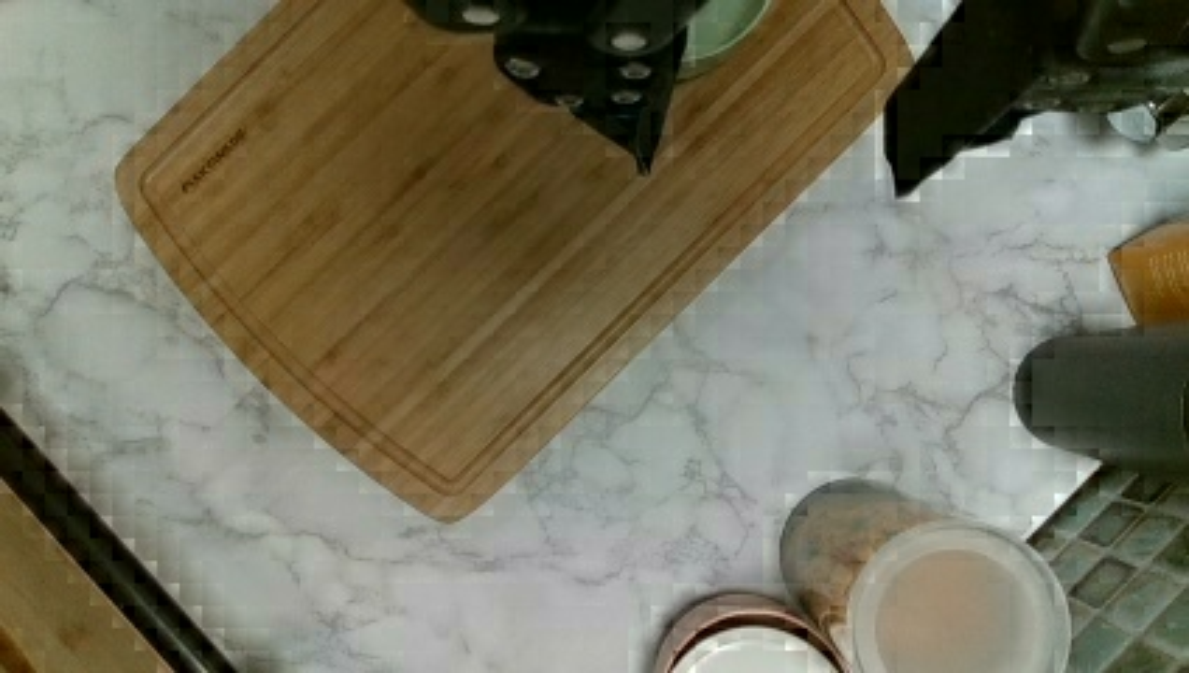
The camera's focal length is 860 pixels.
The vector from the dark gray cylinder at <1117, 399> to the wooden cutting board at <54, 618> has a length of 22.2 in.
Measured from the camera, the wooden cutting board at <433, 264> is 20.4 in away.
